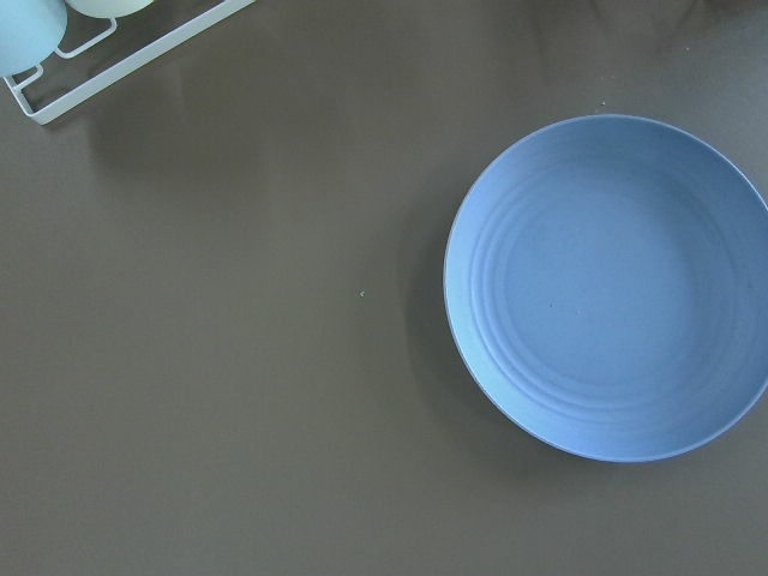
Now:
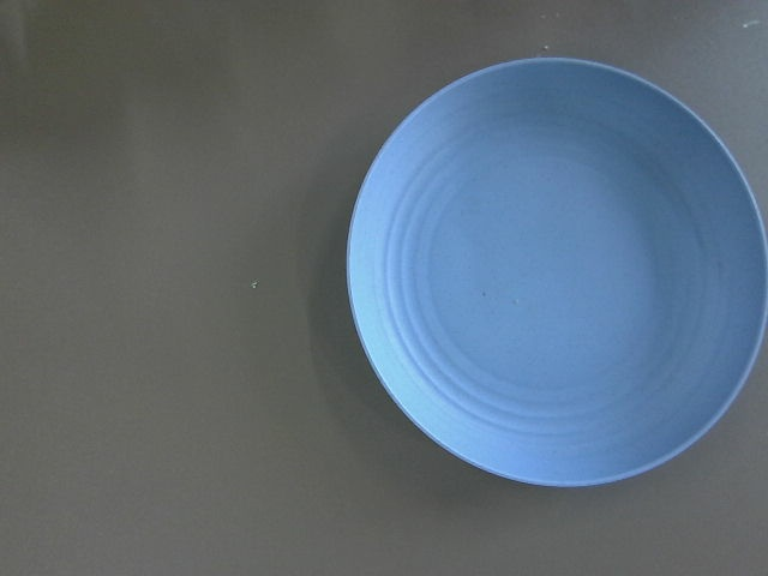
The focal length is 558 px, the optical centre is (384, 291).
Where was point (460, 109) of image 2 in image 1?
[534, 155]
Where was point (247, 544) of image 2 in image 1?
[355, 503]
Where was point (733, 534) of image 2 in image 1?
[760, 512]
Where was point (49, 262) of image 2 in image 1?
[201, 270]
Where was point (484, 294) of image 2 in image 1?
[551, 305]
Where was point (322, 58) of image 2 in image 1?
[420, 111]
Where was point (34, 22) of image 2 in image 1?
[191, 79]
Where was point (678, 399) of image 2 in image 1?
[713, 395]
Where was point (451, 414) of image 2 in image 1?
[524, 402]
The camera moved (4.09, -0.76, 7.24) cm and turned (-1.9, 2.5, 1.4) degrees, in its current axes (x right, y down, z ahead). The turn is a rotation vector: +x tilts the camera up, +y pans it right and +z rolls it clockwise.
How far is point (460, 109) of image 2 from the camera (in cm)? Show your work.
Same point in image 1: (534, 155)
Lens distortion: small
With the camera's turn undone = (534, 155) rotated by (1.9, -2.5, -1.4) degrees = (506, 133)
Shift in x = 506 − 460 = 46 px
Pixels from centre = 506 − 384 = 122 px
Depth = (focal length × move right − pixels from centre × move ahead) ÷ shift = (558 × 4.09 − 122 × 7.24) ÷ 46 = (2282.22 − 883.28) ÷ 46 = 1398.94 ÷ 46 = 30.4 cm
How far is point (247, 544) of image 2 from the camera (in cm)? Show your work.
Same point in image 1: (355, 503)
Lens distortion: small
With the camera's turn undone = (355, 503) rotated by (1.9, -2.5, -1.4) degrees = (336, 484)
Shift in x = 336 − 247 = 89 px
Pixels from centre = 336 − 384 = -48 px
Depth = (focal length × move right − pixels from centre × move ahead) ÷ shift = (558 × 4.09 − (-48) × 7.24) ÷ 89 = (2282.22 − (-347.52)) ÷ 89 = 2629.74 ÷ 89 = 29.5 cm
